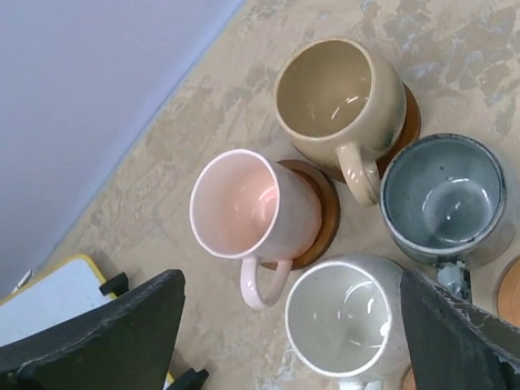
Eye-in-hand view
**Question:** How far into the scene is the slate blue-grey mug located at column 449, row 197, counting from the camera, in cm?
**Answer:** Maybe 35.0 centimetres.

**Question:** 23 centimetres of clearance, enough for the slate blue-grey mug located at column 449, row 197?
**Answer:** Yes

